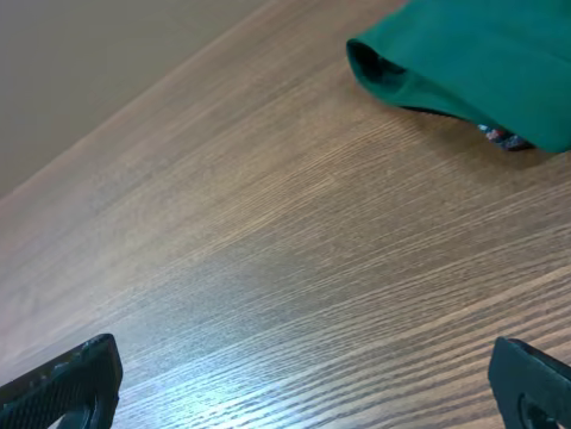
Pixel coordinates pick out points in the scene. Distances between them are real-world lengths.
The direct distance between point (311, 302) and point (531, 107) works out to 16 centimetres.
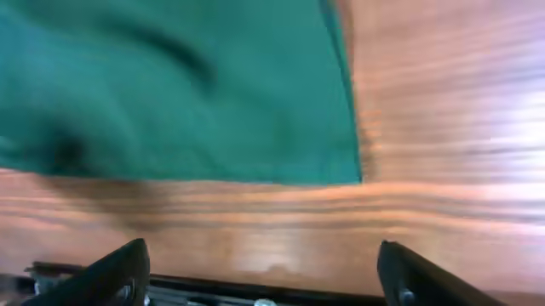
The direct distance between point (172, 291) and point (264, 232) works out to 18 centimetres.
